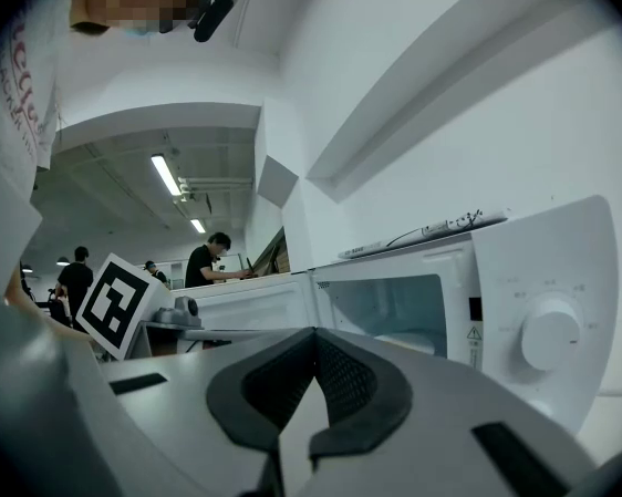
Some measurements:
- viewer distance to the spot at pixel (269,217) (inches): 73.8
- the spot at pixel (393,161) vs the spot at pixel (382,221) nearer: spot at pixel (393,161)
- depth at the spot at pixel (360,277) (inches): 9.8
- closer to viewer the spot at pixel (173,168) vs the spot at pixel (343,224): spot at pixel (343,224)
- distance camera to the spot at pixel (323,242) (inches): 30.7
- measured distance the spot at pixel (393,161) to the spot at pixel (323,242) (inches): 17.8
